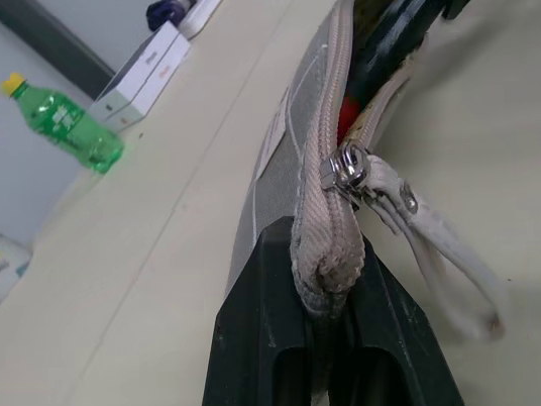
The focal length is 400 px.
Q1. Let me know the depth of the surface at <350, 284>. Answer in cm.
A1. 6

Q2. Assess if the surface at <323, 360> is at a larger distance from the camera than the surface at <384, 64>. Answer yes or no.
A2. no

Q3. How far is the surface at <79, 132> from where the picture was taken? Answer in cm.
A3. 49

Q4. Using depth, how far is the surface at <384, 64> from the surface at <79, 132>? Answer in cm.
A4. 45

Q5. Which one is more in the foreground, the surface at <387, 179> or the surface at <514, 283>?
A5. surface at <387, 179>

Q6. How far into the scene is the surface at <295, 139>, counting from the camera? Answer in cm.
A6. 13

